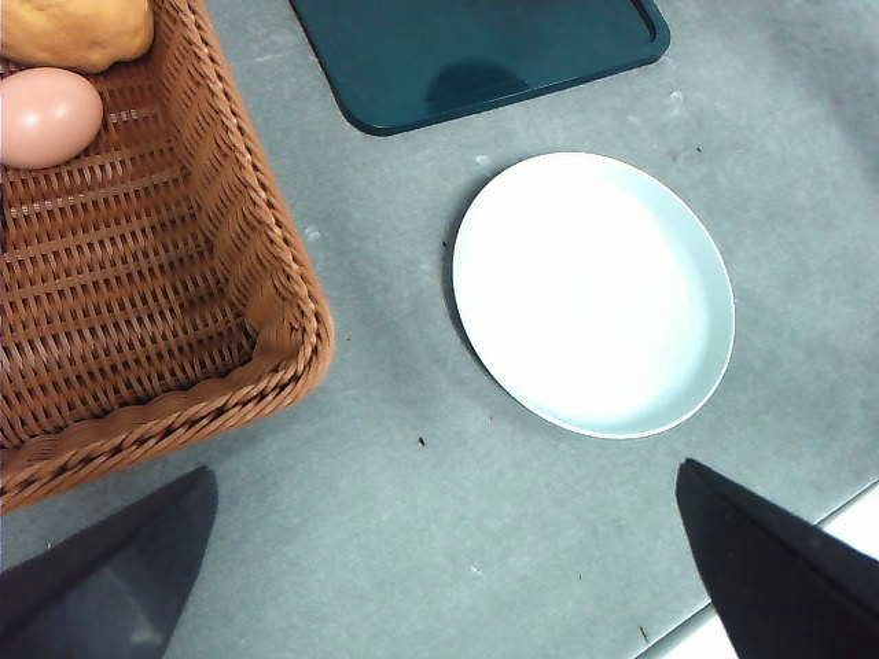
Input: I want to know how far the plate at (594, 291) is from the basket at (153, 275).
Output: Somewhere around 26cm.
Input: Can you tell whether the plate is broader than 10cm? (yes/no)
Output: yes
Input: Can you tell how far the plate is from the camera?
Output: 40cm, roughly.
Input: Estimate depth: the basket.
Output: That's 33cm.
